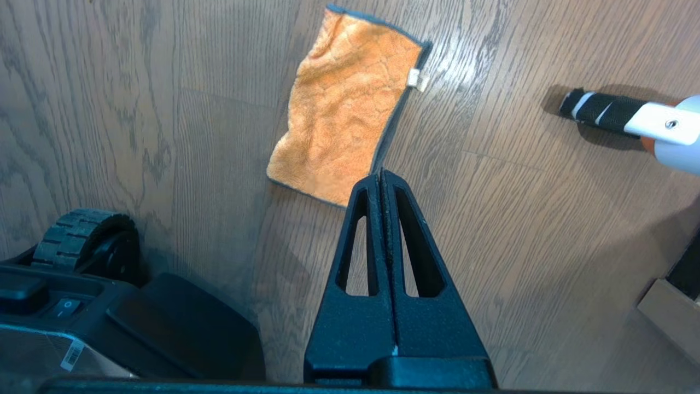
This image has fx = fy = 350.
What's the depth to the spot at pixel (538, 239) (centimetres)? About 52.0 centimetres
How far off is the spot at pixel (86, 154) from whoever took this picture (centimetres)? About 49.2 centimetres
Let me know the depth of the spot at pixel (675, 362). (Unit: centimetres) About 61.9 centimetres
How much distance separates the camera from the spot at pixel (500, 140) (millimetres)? About 467 millimetres
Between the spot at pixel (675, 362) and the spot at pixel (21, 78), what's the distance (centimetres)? About 110.7 centimetres
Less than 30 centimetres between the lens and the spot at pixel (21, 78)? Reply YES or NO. NO
